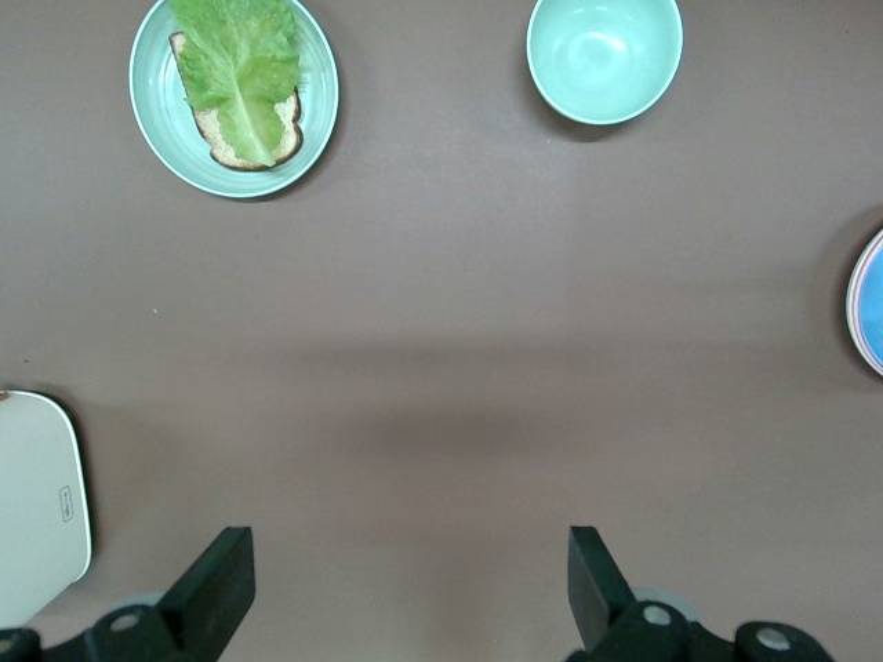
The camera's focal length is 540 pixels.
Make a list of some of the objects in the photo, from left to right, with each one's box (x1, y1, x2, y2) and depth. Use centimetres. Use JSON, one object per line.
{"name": "light green plate", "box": [130, 0, 339, 199], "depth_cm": 52.3}
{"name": "bread slice", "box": [170, 32, 304, 171], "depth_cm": 52.0}
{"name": "green lettuce leaf", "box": [171, 0, 299, 167], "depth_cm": 49.3}
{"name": "mint green bowl", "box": [527, 0, 683, 124], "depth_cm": 51.0}

